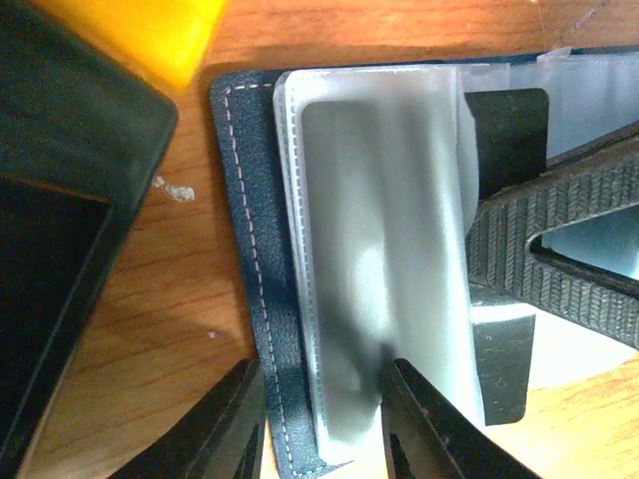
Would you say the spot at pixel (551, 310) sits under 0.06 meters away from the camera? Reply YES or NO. NO.
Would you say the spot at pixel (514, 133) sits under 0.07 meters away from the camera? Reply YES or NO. NO.
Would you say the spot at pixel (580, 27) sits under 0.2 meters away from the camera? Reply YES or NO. YES.
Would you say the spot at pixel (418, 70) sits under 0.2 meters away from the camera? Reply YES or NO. YES.
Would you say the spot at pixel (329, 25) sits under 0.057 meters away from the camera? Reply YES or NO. NO.
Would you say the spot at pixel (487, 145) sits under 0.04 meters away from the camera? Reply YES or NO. NO.
